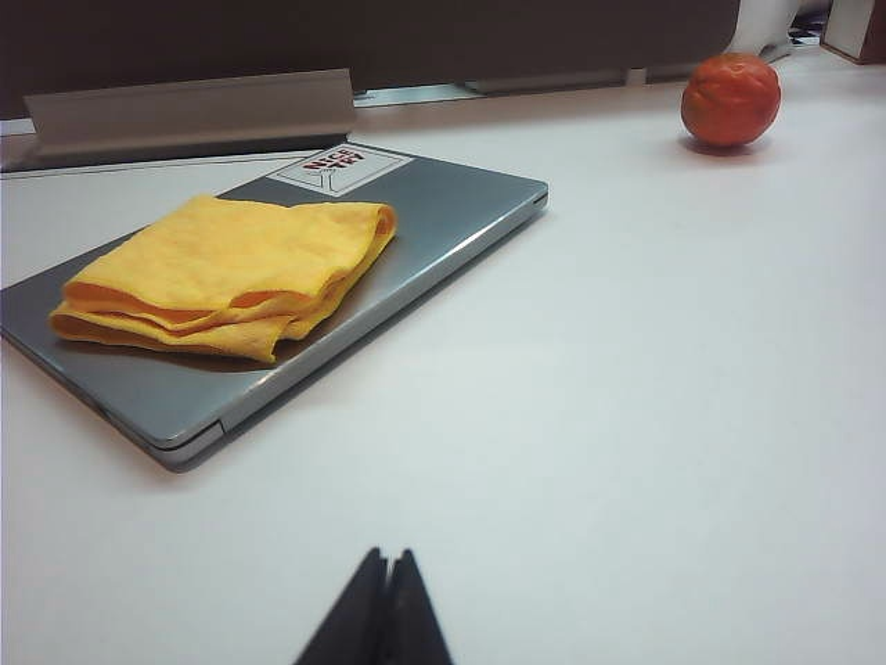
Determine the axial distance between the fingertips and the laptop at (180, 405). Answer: 16.9 centimetres
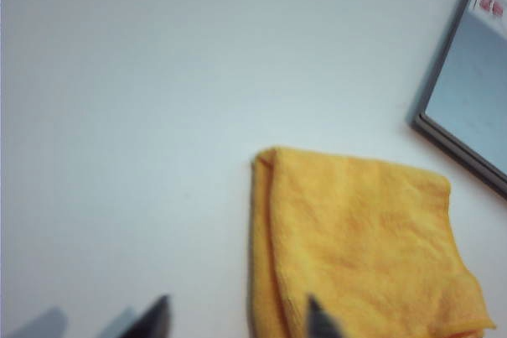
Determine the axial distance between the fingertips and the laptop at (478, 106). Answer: 29.8 centimetres
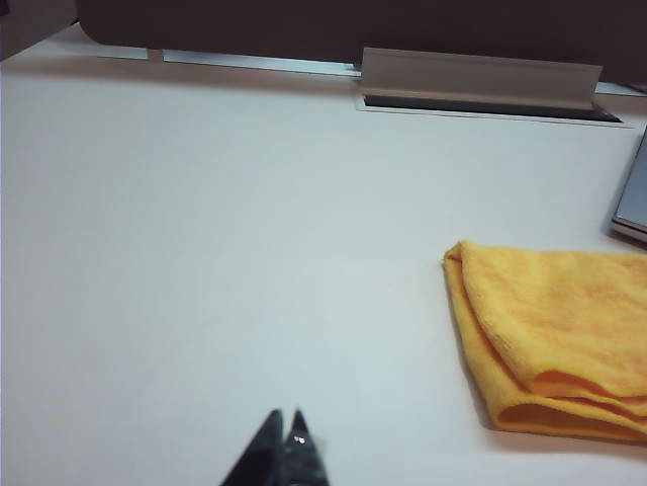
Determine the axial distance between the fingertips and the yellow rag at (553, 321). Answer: 17.0 centimetres
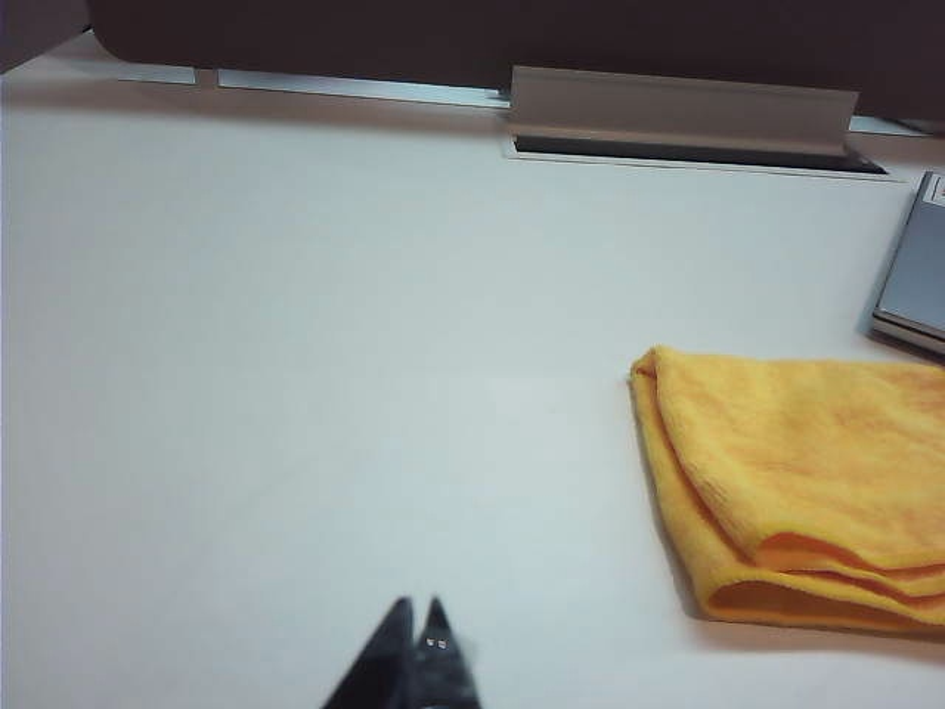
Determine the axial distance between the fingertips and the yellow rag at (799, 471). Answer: 16.8 centimetres
